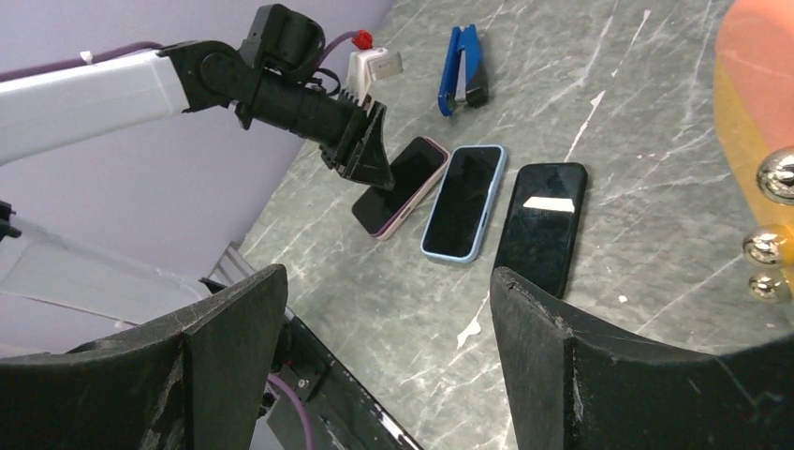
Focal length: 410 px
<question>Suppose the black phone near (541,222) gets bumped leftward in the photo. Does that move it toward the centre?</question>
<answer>Yes.</answer>
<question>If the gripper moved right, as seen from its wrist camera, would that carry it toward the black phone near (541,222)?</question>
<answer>Yes.</answer>
